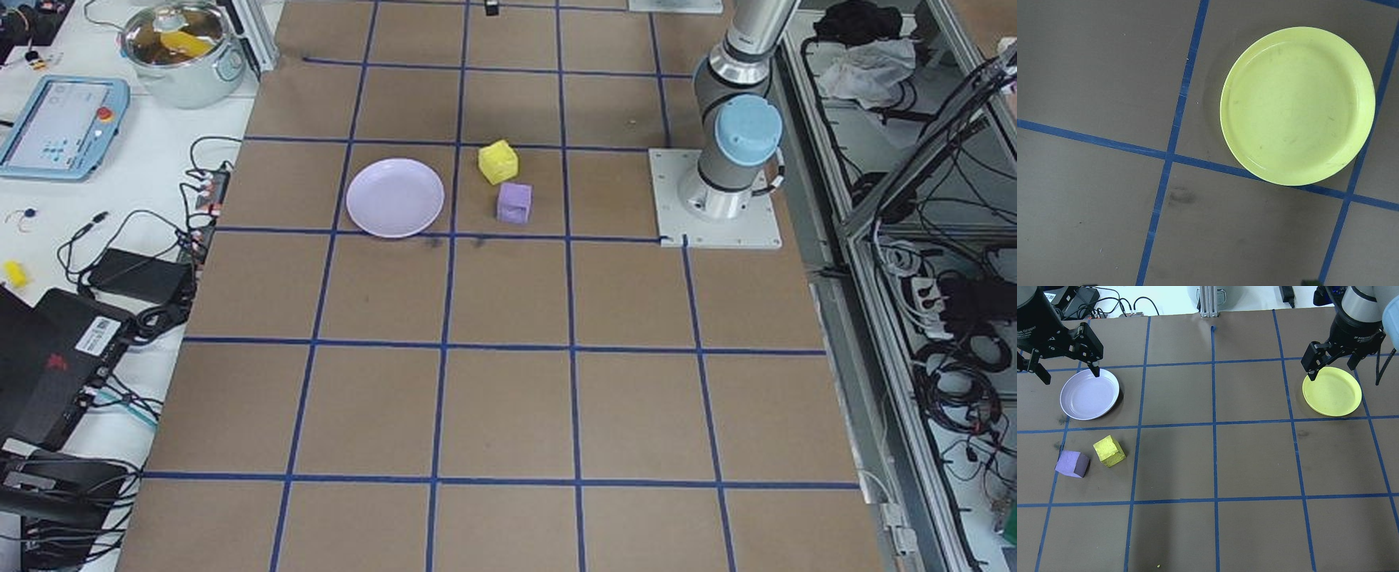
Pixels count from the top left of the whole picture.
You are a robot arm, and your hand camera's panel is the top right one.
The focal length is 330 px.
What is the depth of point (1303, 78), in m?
0.40
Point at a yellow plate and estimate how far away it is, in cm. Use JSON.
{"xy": [1297, 105], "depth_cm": 40.4}
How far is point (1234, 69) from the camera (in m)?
0.39
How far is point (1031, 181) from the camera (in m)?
0.42
